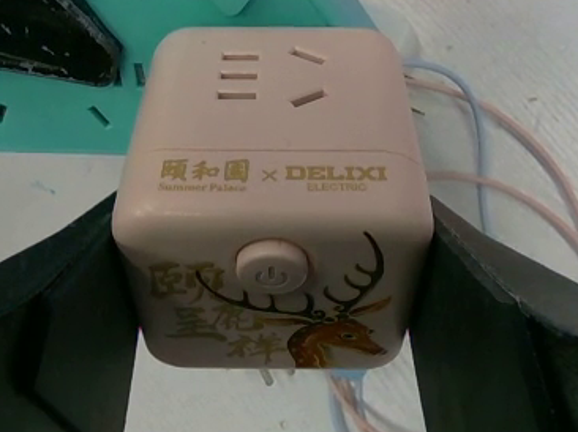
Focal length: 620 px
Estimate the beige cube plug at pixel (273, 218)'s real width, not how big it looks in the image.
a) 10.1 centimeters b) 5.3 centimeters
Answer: b) 5.3 centimeters
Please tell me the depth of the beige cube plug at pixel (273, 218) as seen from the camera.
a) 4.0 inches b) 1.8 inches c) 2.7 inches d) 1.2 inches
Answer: a) 4.0 inches
